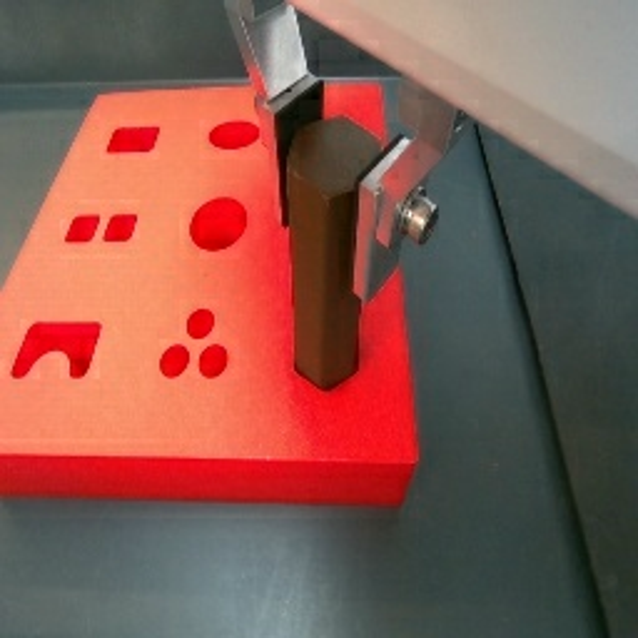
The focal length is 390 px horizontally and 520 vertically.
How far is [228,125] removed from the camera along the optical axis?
29.3cm

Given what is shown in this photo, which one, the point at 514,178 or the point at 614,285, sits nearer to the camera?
the point at 614,285

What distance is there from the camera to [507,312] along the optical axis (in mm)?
270

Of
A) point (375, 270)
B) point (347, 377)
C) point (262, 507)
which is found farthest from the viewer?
point (262, 507)

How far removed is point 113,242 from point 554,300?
280 mm

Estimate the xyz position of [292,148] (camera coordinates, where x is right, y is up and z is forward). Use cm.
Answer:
(-0.7, 4.4, 13.3)

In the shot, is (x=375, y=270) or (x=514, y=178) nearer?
(x=375, y=270)

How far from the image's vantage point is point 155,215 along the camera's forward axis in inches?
9.86

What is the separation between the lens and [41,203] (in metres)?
0.334

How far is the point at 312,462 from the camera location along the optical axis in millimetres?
178

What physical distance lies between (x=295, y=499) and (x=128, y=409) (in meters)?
0.093

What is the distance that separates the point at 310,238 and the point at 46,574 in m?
0.198

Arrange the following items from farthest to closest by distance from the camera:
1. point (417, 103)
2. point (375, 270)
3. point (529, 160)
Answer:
point (529, 160) > point (375, 270) > point (417, 103)

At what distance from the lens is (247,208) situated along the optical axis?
0.250m

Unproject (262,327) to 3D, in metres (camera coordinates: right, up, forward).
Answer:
(-0.026, -0.004, 0.210)

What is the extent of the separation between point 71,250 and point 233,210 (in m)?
0.101

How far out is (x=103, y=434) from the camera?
0.185 m

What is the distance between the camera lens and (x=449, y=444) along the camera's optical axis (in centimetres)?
22.9

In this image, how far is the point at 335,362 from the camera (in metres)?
0.182

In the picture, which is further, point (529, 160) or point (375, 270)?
point (529, 160)

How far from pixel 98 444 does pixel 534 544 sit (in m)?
0.224

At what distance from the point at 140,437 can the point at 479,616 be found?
17.8 cm

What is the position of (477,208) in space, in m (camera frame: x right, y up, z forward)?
(0.135, 0.068, 0.317)
